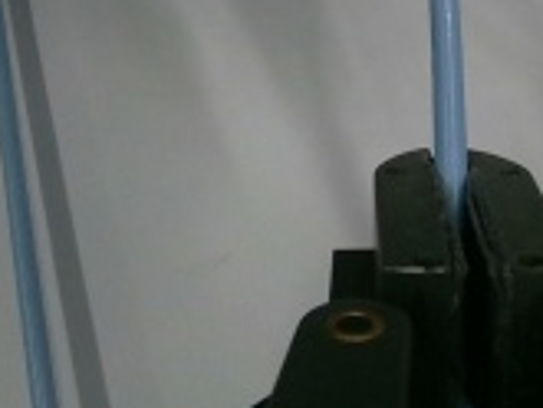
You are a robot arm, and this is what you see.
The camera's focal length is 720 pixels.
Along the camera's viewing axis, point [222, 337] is 0.14 m out.
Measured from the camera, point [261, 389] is 0.14 m away.
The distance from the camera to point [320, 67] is 0.16 m.
